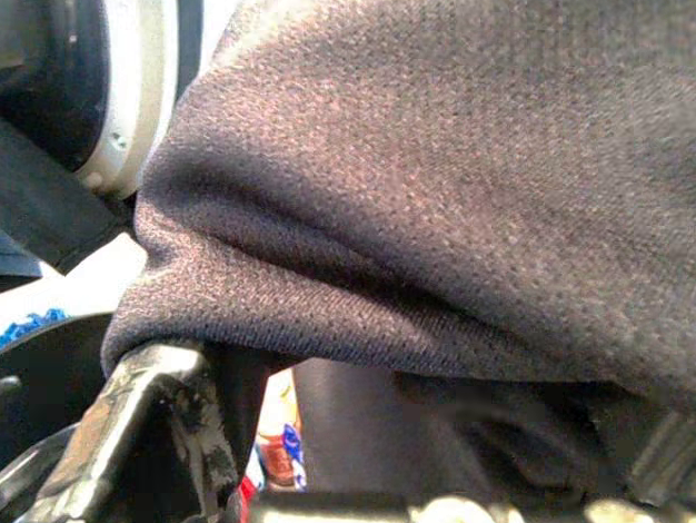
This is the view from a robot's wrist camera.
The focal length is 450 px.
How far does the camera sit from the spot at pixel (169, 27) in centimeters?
around 22.8 centimeters
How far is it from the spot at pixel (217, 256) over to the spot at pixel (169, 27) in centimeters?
around 21.9 centimeters
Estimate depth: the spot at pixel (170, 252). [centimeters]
around 6.3 centimeters
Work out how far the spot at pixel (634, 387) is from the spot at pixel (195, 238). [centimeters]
around 5.9 centimeters
